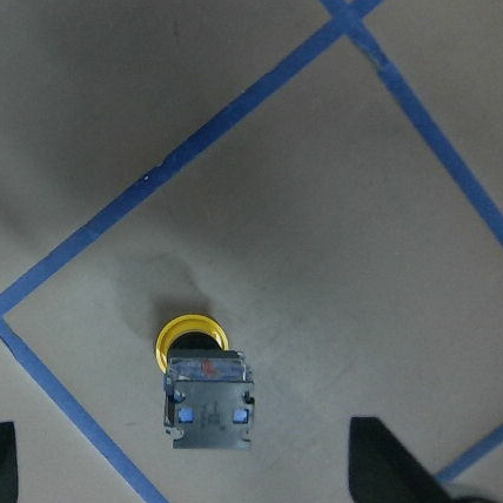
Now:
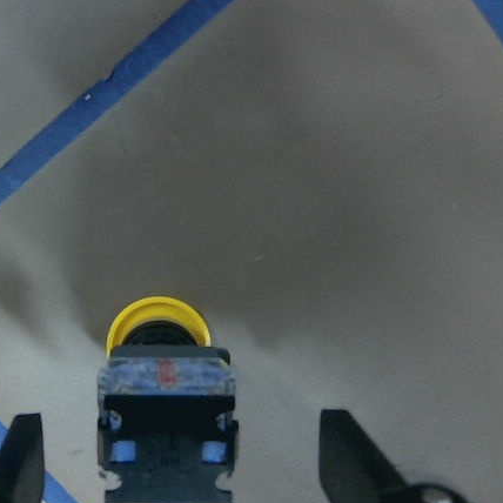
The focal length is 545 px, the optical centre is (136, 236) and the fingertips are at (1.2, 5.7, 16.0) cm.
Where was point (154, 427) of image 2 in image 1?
[204, 400]
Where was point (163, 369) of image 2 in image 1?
[206, 365]
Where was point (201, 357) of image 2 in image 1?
[228, 358]
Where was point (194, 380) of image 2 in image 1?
[226, 372]
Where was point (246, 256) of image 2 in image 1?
[252, 288]
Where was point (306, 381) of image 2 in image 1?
[293, 373]
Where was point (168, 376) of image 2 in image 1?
[210, 370]
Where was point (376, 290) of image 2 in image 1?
[341, 312]
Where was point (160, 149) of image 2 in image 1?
[195, 213]
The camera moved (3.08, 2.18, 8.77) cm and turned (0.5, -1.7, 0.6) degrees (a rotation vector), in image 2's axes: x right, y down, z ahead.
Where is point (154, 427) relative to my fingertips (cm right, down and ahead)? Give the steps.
In image 1: (204, 400)
Lens distortion: small
Corrected for the turn = (204, 400) rotated by (-0.5, 1.7, -0.6) degrees = (222, 405)
Parallax in x = 222 - 154 = 68 px
Pixels from centre = 222 - 136 = 86 px
Depth = (focal length × move right - pixels from centre × move ahead) / parallax = (545 × 3.08 - 86 × 8.77) / 68 = (1678.6 - 754.22) / 68 = 924.38 / 68 = 13.6 cm
Right of the camera = (x - centre x) × depth / focal length = (154 - 136) × 13.6 / 545 = 0.4 cm
Down from the camera = (y - centre y) × depth / focal length = (427 - 236) × 13.6 / 545 = 4.8 cm
Offset = (right, down, depth) - fingertips = (0.4, 4.8, 13.6) - (1.2, 5.7, 16.0) = (-0.8, -0.9, -2.4) cm
Would closing now pinch that exact spot? maybe
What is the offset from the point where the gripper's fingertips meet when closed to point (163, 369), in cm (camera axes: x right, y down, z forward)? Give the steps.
In image 1: (206, 365)
Lens distortion: small
Corrected for the turn = (206, 365) rotated by (-0.5, 1.7, -0.6) degrees = (224, 370)
Parallax in x = 224 - 163 = 61 px
Pixels from centre = 224 - 136 = 88 px
Depth = (focal length × move right - pixels from centre × move ahead) / parallax = (545 × 3.08 - 88 × 8.77) / 61 = (1678.6 - 771.76) / 61 = 906.84 / 61 = 14.9 cm
Right of the camera = (x - centre x) × depth / focal length = (163 - 136) × 14.9 / 545 = 0.7 cm
Down from the camera = (y - centre y) × depth / focal length = (369 - 236) × 14.9 / 545 = 3.6 cm
Offset = (right, down, depth) - fingertips = (0.7, 3.6, 14.9) - (1.2, 5.7, 16.0) = (-0.5, -2.1, -1.1) cm
Would closing now pinch that exact spot? no
